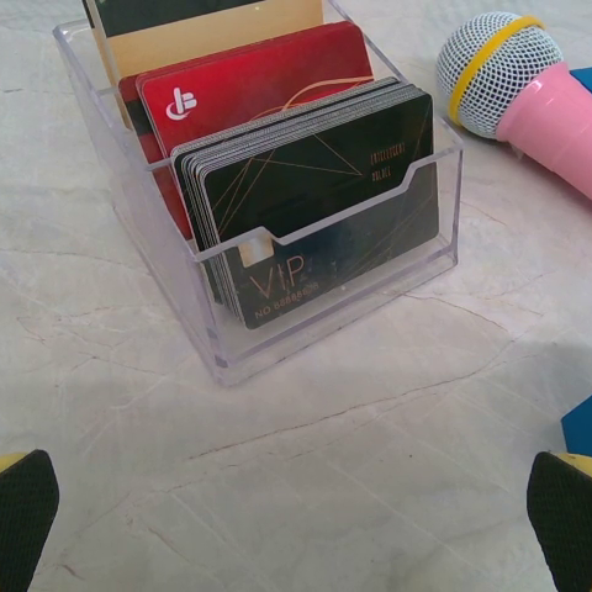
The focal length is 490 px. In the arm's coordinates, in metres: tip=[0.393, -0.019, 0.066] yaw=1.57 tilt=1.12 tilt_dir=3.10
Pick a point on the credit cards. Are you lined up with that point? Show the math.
Credit cards: pixel (307, 209)
Where the gripper would land, going straight down: (278, 538)
Error right in the picture ~ 0.006 m
Error up in the picture ~ 0.083 m
Picture right, in the arm's axes = (cos(yaw), sin(yaw)) = (cos(1.57), sin(1.57)) = (0.001, 1.000)
Picture up, in the arm's axes = (-sin(yaw), cos(yaw)) = (-1.000, 0.001)
Move = error right * picture right + error up * picture up = 0.006 * (0.001, 1.000) + 0.083 * (-1.000, 0.001) = (-0.083, 0.006) m
Target = tip + move = (0.393, -0.019) + (-0.083, 0.006) = (0.310, -0.013) m
Distance to move = sqrt((-0.083)**2 + 0.006**2) = 0.083 m
Lined up (within 0.02 m)? 0.083 >= 0.02, so no
